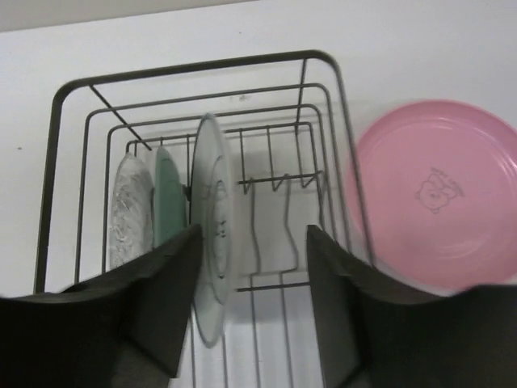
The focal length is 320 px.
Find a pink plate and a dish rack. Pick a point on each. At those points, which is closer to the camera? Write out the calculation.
Pink plate: pixel (437, 159), depth ≈ 34.5 cm
Dish rack: pixel (257, 103), depth ≈ 38.6 cm
Comparison: 34.5 < 38.6
Closer to the camera: pink plate
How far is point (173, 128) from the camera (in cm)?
38.7
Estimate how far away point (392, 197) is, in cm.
34.0
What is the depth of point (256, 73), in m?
0.397
